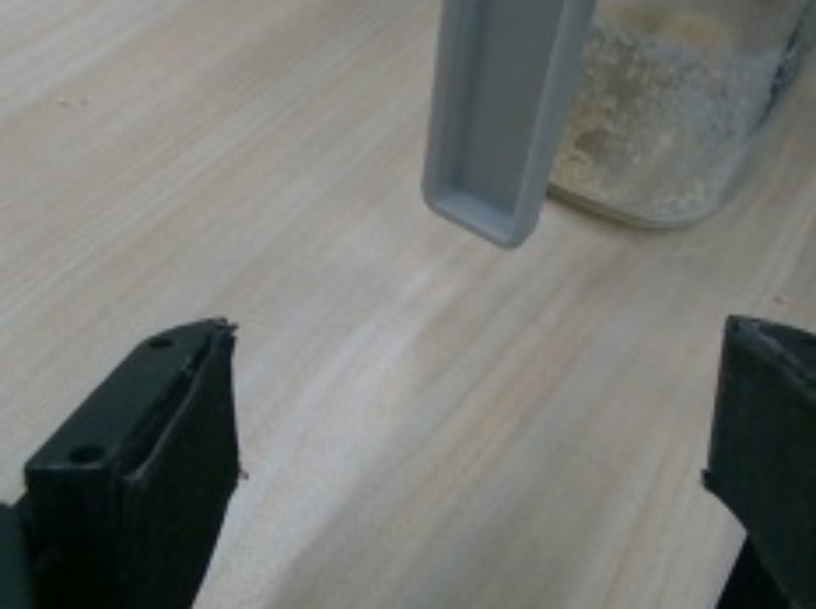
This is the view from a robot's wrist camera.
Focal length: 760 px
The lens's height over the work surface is 13 cm.
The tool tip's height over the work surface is 3 cm.
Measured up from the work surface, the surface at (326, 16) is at 0 cm.
